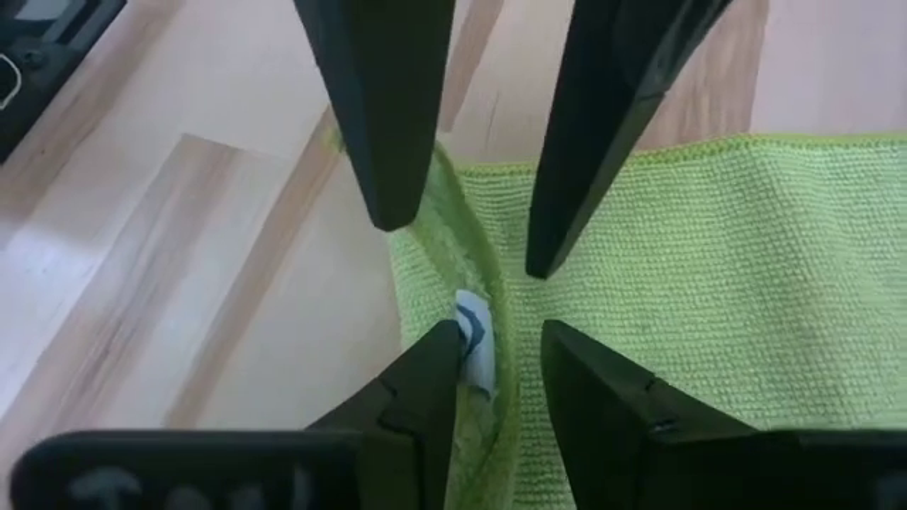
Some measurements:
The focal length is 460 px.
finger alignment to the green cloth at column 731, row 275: right 6.7 cm / up 0.6 cm
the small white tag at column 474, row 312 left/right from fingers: left 0.6 cm
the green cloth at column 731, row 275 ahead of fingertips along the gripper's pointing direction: 2.4 cm
